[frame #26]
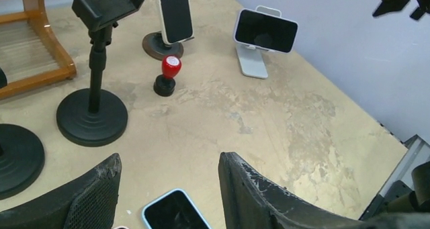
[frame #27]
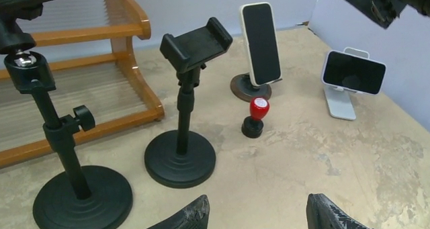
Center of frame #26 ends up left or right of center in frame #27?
Right.
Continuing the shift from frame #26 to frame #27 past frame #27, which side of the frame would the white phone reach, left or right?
Right.
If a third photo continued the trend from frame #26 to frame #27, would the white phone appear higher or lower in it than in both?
Lower.
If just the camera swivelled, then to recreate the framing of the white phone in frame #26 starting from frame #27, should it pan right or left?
Right.
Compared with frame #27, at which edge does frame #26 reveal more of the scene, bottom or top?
Bottom.
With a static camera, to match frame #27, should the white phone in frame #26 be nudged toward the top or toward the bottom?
Toward the bottom.
